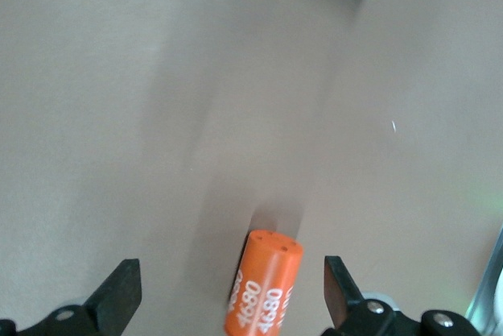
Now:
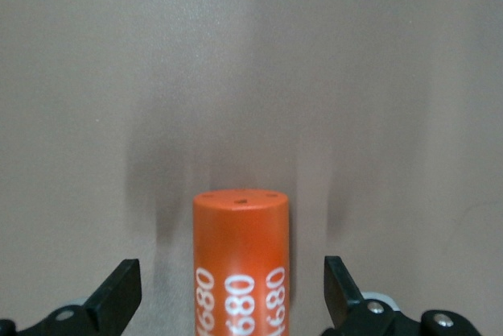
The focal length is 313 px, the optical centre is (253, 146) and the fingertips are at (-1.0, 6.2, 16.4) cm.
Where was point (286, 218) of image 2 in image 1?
[302, 259]
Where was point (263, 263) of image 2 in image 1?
[288, 283]
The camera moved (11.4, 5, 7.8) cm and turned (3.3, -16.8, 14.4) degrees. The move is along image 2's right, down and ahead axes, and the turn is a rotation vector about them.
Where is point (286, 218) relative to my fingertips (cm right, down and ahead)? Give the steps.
In image 1: (302, 259)
Lens distortion: small
With the camera's turn undone = (302, 259) rotated by (-3.3, 16.8, -14.4) degrees = (439, 263)
Parallax in x = 439 − 286 = 153 px
Pixels from centre = 439 − 253 = 186 px
Depth = (focal length × move right − pixels from centre × move ahead) / parallax = (313 × 11.4 − 186 × 7.8) / 153 = (3568.2 − 1450.8) / 153 = 2117.4 / 153 = 13.8 cm
Right of the camera = (x − centre x) × depth / focal length = (286 − 253) × 13.8 / 313 = 1.5 cm
Down from the camera = (y − centre y) × depth / focal length = (218 − 146) × 13.8 / 313 = 3.2 cm
From the fingertips = (right, down, depth) − fingertips = (1.5, 3.2, 13.8) − (-1.0, 6.2, 16.4) = (2.5, -3.0, -2.6) cm
Between the fingers? no
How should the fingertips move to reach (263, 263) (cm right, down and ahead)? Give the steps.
In image 1: (288, 283)
Lens distortion: small
With the camera's turn undone = (288, 283) rotated by (-3.3, 16.8, -14.4) degrees = (430, 293)
Parallax in x = 430 − 263 = 167 px
Pixels from centre = 430 − 253 = 177 px
Depth = (focal length × move right − pixels from centre × move ahead) / parallax = (313 × 11.4 − 177 × 7.8) / 167 = (3568.2 − 1380.6) / 167 = 2187.6 / 167 = 13.1 cm
Right of the camera = (x − centre x) × depth / focal length = (263 − 253) × 13.1 / 313 = 0.4 cm
Down from the camera = (y − centre y) × depth / focal length = (263 − 146) × 13.1 / 313 = 4.9 cm
From the fingertips = (right, down, depth) − fingertips = (0.4, 4.9, 13.1) − (-1.0, 6.2, 16.4) = (1.4, -1.3, -3.3) cm
Between the fingers? maybe
